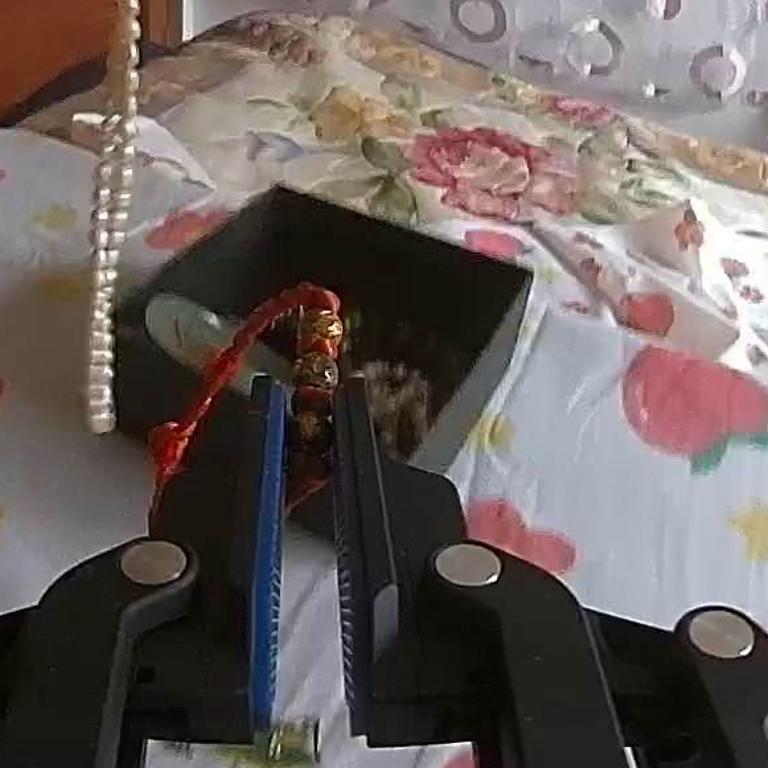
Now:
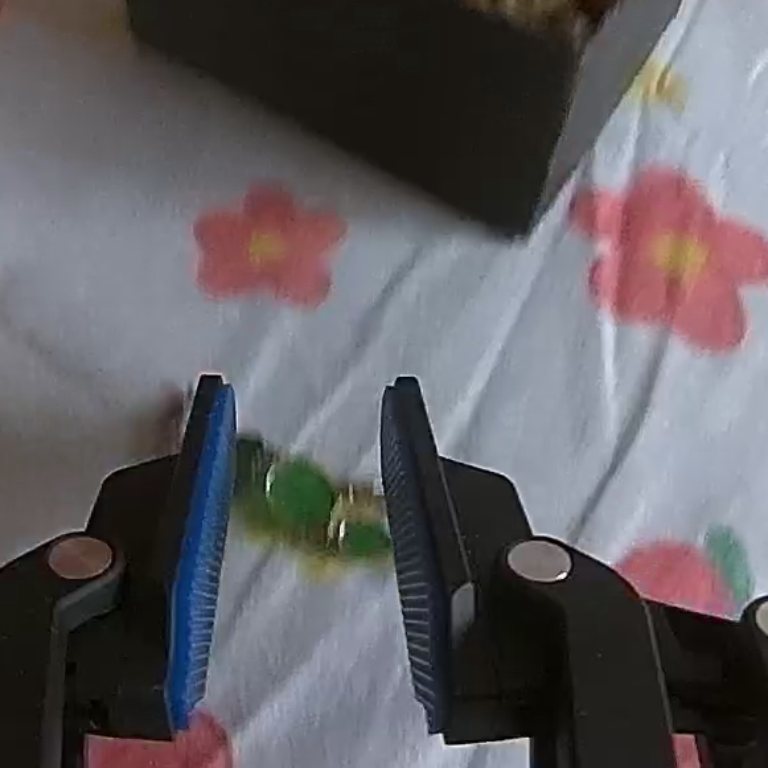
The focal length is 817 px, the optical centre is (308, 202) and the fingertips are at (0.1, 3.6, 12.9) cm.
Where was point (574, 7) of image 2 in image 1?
[418, 397]
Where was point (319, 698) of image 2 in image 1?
out of view
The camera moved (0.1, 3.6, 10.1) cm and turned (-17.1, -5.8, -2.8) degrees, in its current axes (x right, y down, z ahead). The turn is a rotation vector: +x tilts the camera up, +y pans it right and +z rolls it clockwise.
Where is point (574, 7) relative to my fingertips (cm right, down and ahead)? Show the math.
Match in image 1: (418, 397)
Lens distortion: too large to triangulate
Estimated depth: about 19.9 cm
Right of the camera: about 6.9 cm
Down from the camera: about -5.1 cm
From the fingertips = (right, down, depth) - fingertips = (6.9, -5.1, 19.9) - (0.1, 3.6, 12.9) = (6.8, -8.7, 7.0) cm
Between the fingers? no
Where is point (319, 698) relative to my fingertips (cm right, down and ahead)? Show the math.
Match in image 1: out of view, so can't triangulate
Estimated depth: about 11.6 cm
Right of the camera: about 0.2 cm
Down from the camera: about 8.1 cm
From the fingertips = (right, down, depth) - fingertips = (0.2, 8.1, 11.6) - (0.1, 3.6, 12.9) = (0.1, 4.5, -1.3) cm
Between the fingers? no
